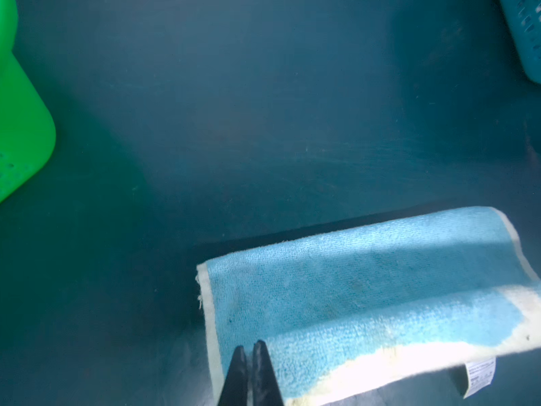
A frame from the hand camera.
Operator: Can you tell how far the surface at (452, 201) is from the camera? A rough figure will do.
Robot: 23 centimeters
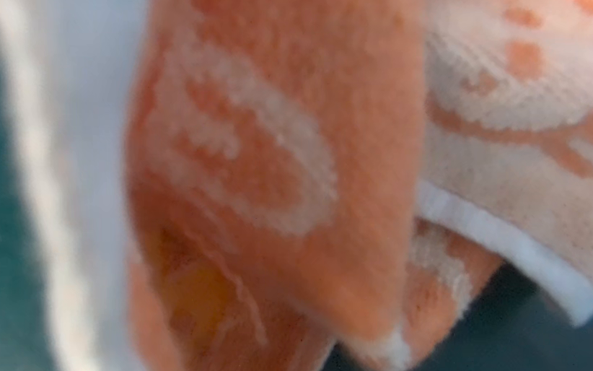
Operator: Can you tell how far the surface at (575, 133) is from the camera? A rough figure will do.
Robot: 10 centimeters
